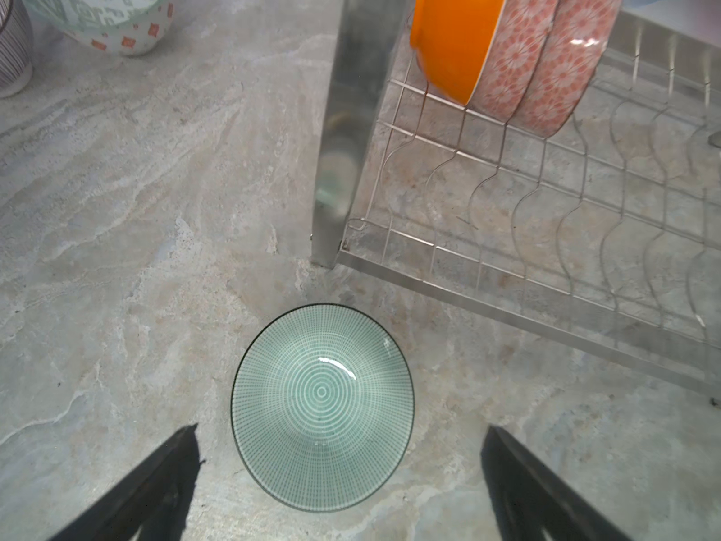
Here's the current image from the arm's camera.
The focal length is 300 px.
Is the green dotted bowl located at (321, 402) to the left of the robot's fingers?
Options: No | Yes
Yes
What direction should the gripper shift laterally to get closer to the rack located at (595, 235)?
Options: left | right
right
Moving the rack located at (595, 235) so it sits at the orange bowl located at (453, 27): farther from the camera, or closer to the camera?
Options: closer | farther
closer
